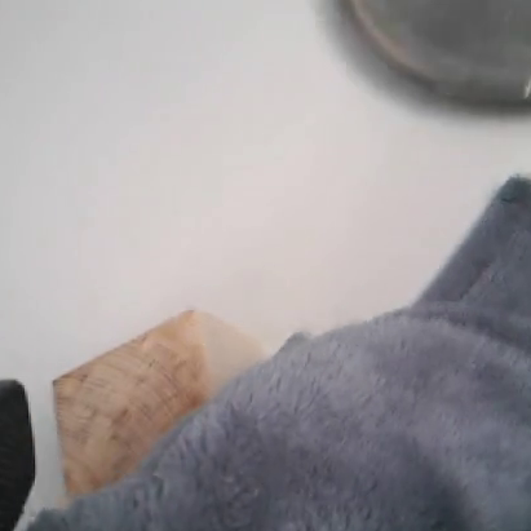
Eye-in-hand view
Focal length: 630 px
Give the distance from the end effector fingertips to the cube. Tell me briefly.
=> 18.2 cm.
